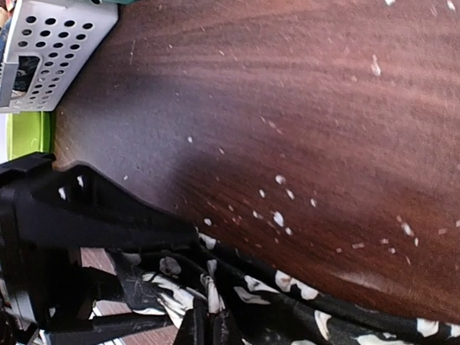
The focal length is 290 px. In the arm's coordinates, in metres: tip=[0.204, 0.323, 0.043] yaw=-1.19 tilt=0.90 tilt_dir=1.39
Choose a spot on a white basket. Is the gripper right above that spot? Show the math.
White basket: at (57, 28)
Spot straight below the gripper: (251, 300)
Error right in the image ≈ -0.137 m
Error up in the image ≈ 0.164 m
Image right, in the arm's axes = (cos(yaw), sin(yaw)) = (cos(-1.19), sin(-1.19)) = (0.372, -0.928)
Image up, in the arm's axes = (-sin(yaw), cos(yaw)) = (0.928, 0.372)
Move = error right × image right + error up × image up = -0.137 × (0.372, -0.928) + 0.164 × (0.928, 0.372) = (0.101, 0.188) m
Target = tip + move = (0.204, 0.323) + (0.101, 0.188) = (0.305, 0.511) m
Length of the move = √(0.101² + 0.188²) = 0.213 m
Lined up (within 0.02 m)? 0.213 ≥ 0.02, so no
